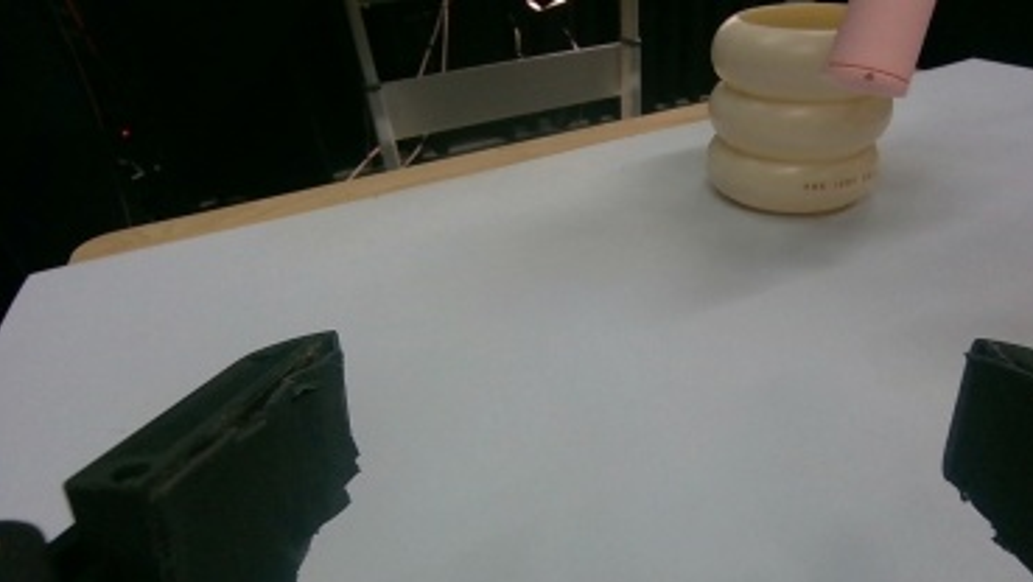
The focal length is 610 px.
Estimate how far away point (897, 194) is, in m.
0.369
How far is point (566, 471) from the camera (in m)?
0.209
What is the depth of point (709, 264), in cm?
31.3
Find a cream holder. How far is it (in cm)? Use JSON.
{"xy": [799, 127], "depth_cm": 31.9}
